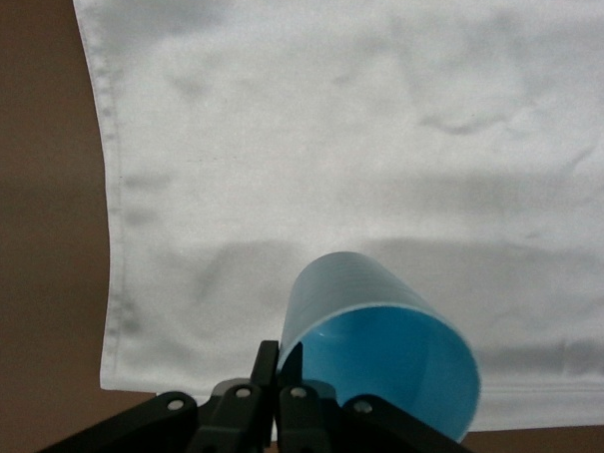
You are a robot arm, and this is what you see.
camera to the point at (125, 328) distance pls
11.2 inches

Work out how far the point at (91, 311) is from the point at (125, 328).
1.2 inches

How far does the point at (61, 138) lie from the point of view of this shot?
10.9 inches

Estimate the true distance between the point at (499, 206) and the point at (42, 139).
13.2 inches

